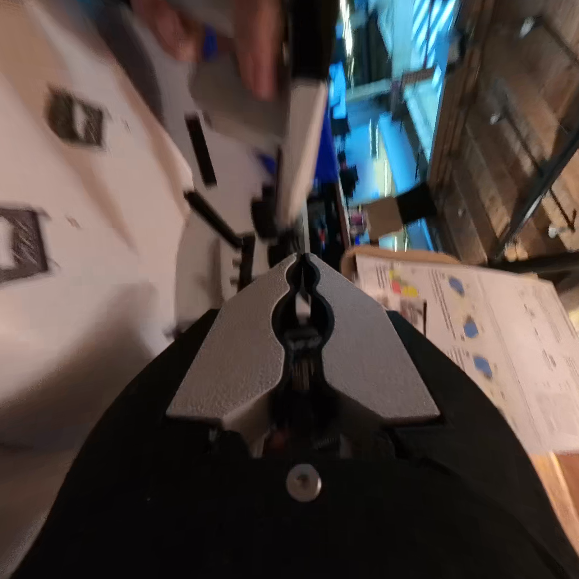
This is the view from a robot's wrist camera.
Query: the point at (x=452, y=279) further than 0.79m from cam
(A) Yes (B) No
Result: (B)
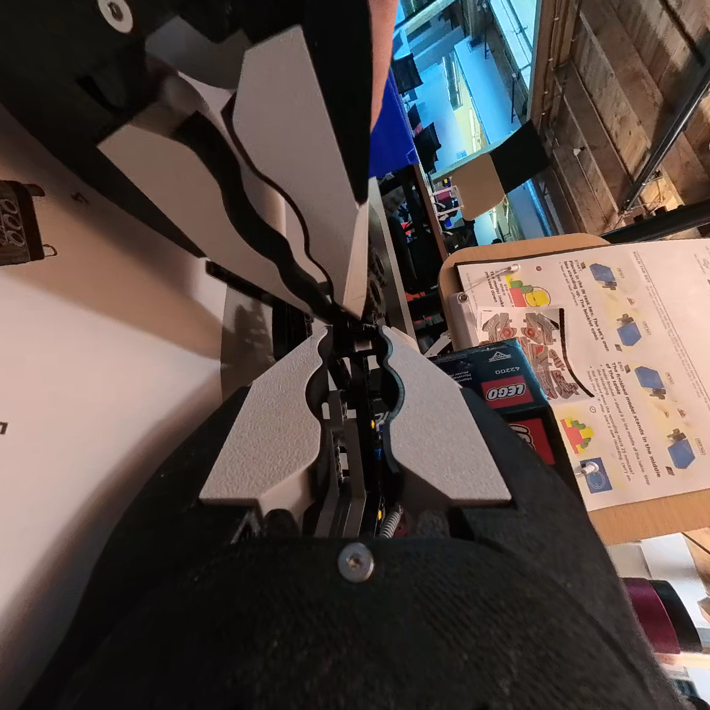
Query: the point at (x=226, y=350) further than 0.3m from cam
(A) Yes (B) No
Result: (B)
